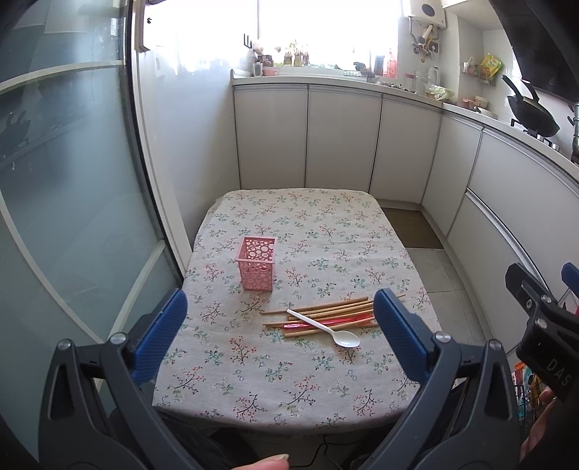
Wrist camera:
[request] Is a pink perforated holder visible?
[reply] Yes
[request] What's the distance from my viewpoint to the surface at 230,408? Give it in mm.
[reply] 264 mm
[request] What is the true 3D distance from the surface at 253,113 to the white plastic spoon at pixel 328,328? Give it in mm.
[reply] 1064 mm
